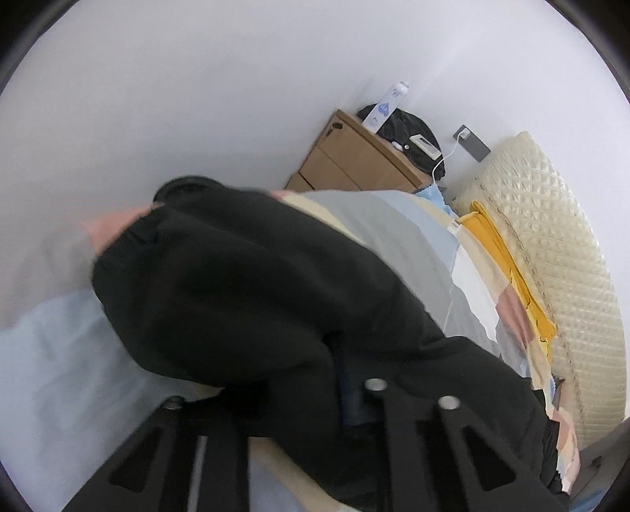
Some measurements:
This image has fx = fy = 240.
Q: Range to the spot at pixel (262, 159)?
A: I'd say 733 mm.
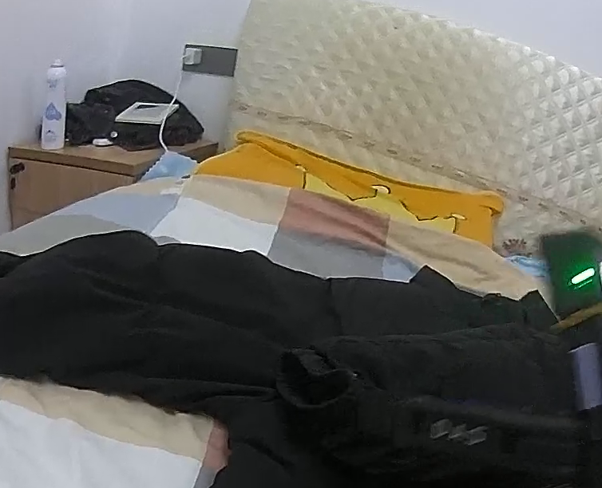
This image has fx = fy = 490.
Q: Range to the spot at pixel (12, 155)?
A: I'd say 1086 mm.
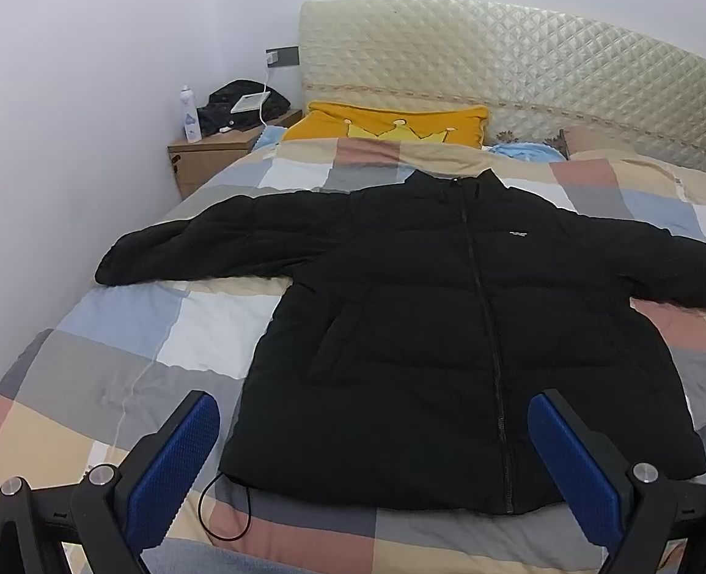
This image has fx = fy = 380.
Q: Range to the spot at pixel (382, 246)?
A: I'd say 625 mm.
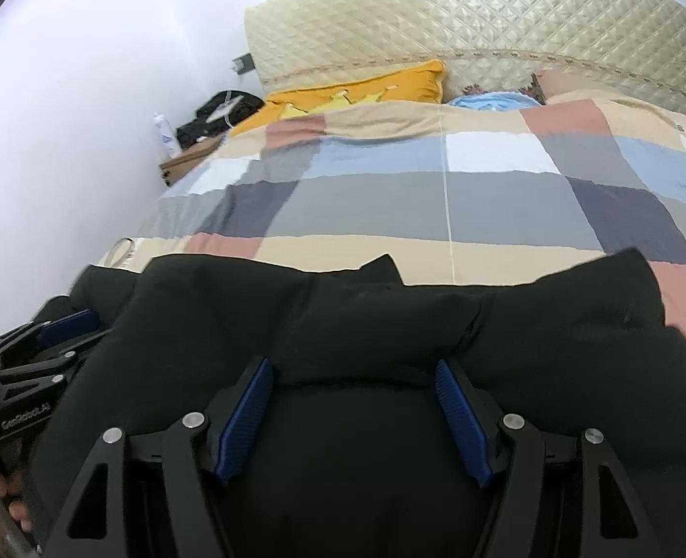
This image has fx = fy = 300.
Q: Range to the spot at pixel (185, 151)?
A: I'd say 1041 mm.
